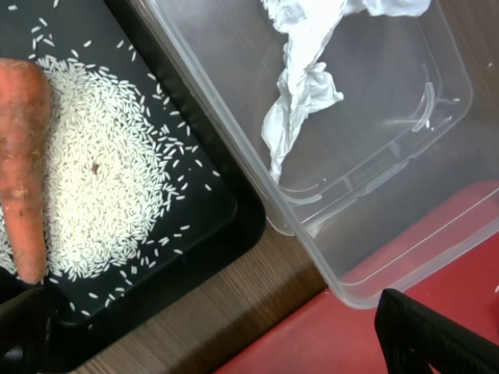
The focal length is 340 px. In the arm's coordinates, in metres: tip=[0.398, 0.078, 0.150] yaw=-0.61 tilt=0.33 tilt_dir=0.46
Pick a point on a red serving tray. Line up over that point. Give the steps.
Red serving tray: pixel (487, 291)
Where the gripper would land: (180, 197)
Gap right in the image ~ 0.282 m
Gap up in the image ~ -0.096 m
Image right, in the arm's axes = (cos(yaw), sin(yaw)) = (cos(-0.61), sin(-0.61)) = (0.820, -0.573)
Image up, in the arm's axes = (-sin(yaw), cos(yaw)) = (0.573, 0.820)
Move = gap right * image right + gap up * image up = 0.282 * (0.820, -0.573) + (-0.096) * (0.573, 0.820) = (0.176, -0.240) m
Goal = tip + move = (0.398, 0.078) + (0.176, -0.240) = (0.574, -0.162) m
Length of the move = sqrt(0.176**2 + (-0.240)**2) = 0.298 m
Lined up already (within 0.02 m)? 0.298 >= 0.02, so no
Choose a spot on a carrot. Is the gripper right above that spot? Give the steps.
Carrot: pixel (12, 87)
Where the gripper would land: (180, 197)
Gap right in the image ~ -0.094 m
Gap up in the image ~ 0.071 m
Image right, in the arm's axes = (cos(yaw), sin(yaw)) = (cos(-0.61), sin(-0.61)) = (0.820, -0.573)
Image up, in the arm's axes = (-sin(yaw), cos(yaw)) = (0.573, 0.820)
Move = gap right * image right + gap up * image up = -0.094 * (0.820, -0.573) + 0.071 * (0.573, 0.820) = (-0.036, 0.112) m
Goal = tip + move = (0.398, 0.078) + (-0.036, 0.112) = (0.362, 0.190) m
Length of the move = sqrt((-0.036)**2 + 0.112**2) = 0.118 m
Lined up (within 0.02 m)? 0.118 >= 0.02, so no
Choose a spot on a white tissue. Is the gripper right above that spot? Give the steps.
White tissue: pixel (306, 19)
Where the gripper would land: (180, 197)
Gap right in the image ~ 0.074 m
Gap up in the image ~ 0.115 m
Image right, in the arm's axes = (cos(yaw), sin(yaw)) = (cos(-0.61), sin(-0.61)) = (0.820, -0.573)
Image up, in the arm's axes = (-sin(yaw), cos(yaw)) = (0.573, 0.820)
Move = gap right * image right + gap up * image up = 0.074 * (0.820, -0.573) + 0.115 * (0.573, 0.820) = (0.127, 0.052) m
Goal = tip + move = (0.398, 0.078) + (0.127, 0.052) = (0.525, 0.130) m
Length of the move = sqrt(0.127**2 + 0.052**2) = 0.137 m
Lined up (within 0.02 m)? 0.137 >= 0.02, so no
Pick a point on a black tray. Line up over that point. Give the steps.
Black tray: pixel (228, 216)
Where the gripper would land: (180, 197)
Gap right in the image ~ 0.036 m
Gap up in the image ~ -0.016 m
Image right, in the arm's axes = (cos(yaw), sin(yaw)) = (cos(-0.61), sin(-0.61)) = (0.820, -0.573)
Image up, in the arm's axes = (-sin(yaw), cos(yaw)) = (0.573, 0.820)
Move = gap right * image right + gap up * image up = 0.036 * (0.820, -0.573) + (-0.016) * (0.573, 0.820) = (0.020, -0.034) m
Goal = tip + move = (0.398, 0.078) + (0.020, -0.034) = (0.418, 0.044) m
Length of the move = sqrt(0.020**2 + (-0.034)**2) = 0.039 m
Lined up already (within 0.02 m)? 0.039 >= 0.02, so no
